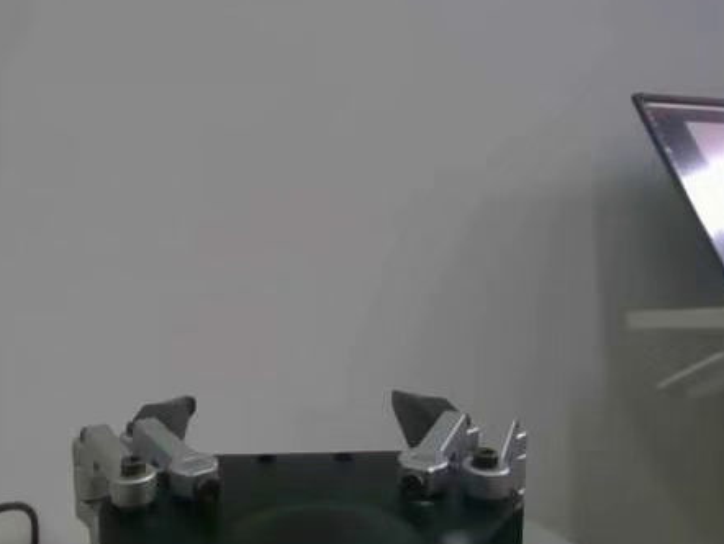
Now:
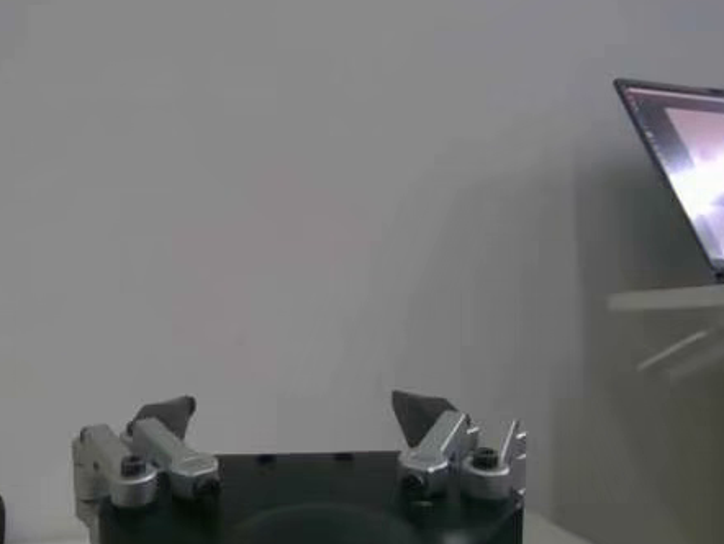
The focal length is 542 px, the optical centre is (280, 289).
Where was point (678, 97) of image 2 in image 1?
[700, 110]
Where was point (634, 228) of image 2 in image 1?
[656, 242]
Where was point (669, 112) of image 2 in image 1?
[689, 126]
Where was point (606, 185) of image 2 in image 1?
[627, 200]
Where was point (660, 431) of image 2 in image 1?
[686, 448]
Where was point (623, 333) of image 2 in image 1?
[645, 348]
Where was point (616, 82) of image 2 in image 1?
[635, 97]
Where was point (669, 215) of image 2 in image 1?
[687, 232]
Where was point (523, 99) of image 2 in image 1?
[540, 115]
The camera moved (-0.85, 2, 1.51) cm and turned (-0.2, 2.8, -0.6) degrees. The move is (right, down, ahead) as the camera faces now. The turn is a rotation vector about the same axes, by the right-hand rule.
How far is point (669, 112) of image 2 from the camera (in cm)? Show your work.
In image 1: (689, 126)
Lens distortion: small
Without the rotation = (689, 126) rotated by (0.2, -2.8, 0.6) degrees = (651, 134)
Parallax in y = 134 - 112 = 22 px
Pixels from centre = 134 - 289 = -155 px
Depth = (focal length * move down - pixels from centre * move ahead) / parallax = (542 * 2 - (-155) * 1.51) / 22 = (1084 - (-234.05)) / 22 = 1318.05 / 22 = 59.9 cm
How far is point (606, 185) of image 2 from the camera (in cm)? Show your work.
In image 1: (627, 200)
Lens distortion: small
Without the rotation = (627, 200) rotated by (0.2, -2.8, 0.6) degrees = (592, 204)
Parallax in y = 204 - 185 = 19 px
Pixels from centre = 204 - 289 = -85 px
Depth = (focal length * move down - pixels from centre * move ahead) / parallax = (542 * 2 - (-85) * 1.51) / 19 = (1084 - (-128.35)) / 19 = 1212.35 / 19 = 63.8 cm
